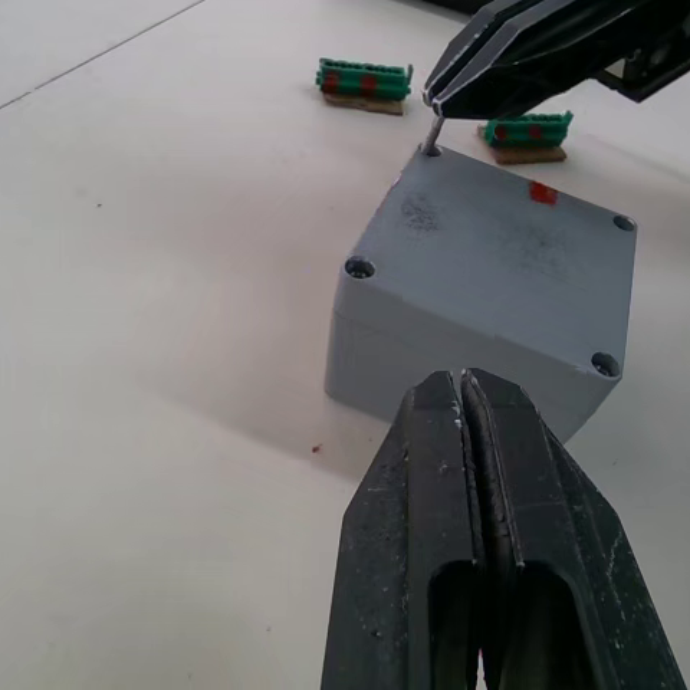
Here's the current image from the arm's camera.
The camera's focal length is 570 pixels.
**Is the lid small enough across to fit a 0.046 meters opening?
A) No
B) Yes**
A)

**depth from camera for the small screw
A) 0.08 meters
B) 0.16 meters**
B)

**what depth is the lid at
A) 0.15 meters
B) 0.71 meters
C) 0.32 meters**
A)

